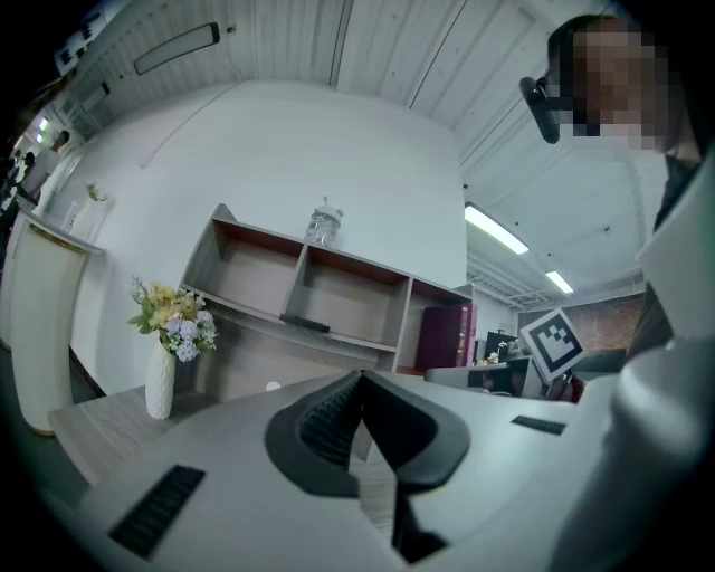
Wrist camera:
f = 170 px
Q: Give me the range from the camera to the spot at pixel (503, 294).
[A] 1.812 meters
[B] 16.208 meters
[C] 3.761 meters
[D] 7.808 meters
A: [C]
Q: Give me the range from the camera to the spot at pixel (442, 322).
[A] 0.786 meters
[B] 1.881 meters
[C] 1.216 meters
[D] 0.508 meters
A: [D]
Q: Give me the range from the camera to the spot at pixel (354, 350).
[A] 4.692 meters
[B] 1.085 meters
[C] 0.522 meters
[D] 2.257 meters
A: [C]
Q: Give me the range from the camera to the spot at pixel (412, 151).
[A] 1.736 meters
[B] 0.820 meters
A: [B]
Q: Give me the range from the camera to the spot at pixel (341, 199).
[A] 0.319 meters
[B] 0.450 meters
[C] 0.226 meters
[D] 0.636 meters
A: [D]
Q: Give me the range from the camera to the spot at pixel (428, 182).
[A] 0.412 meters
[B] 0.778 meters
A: [B]
